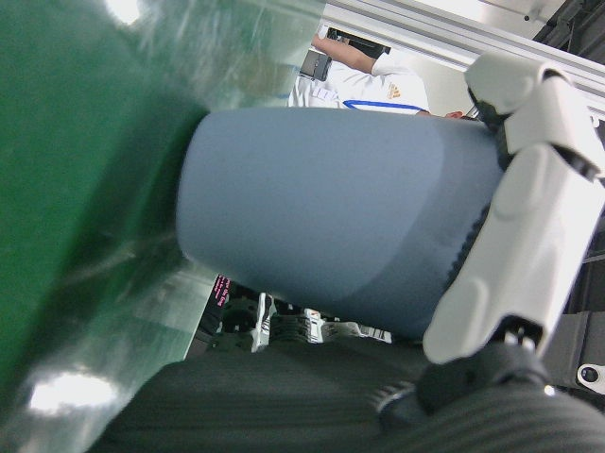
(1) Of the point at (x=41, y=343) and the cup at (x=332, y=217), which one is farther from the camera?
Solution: The cup at (x=332, y=217)
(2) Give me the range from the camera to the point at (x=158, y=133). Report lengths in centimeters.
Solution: 11.2cm
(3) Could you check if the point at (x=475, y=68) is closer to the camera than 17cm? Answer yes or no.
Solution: Yes
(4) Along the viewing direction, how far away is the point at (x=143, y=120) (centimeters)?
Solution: 10.1cm
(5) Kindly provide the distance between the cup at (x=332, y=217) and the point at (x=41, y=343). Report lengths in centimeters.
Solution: 7.7cm
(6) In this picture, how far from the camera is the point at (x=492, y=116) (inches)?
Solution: 3.8in
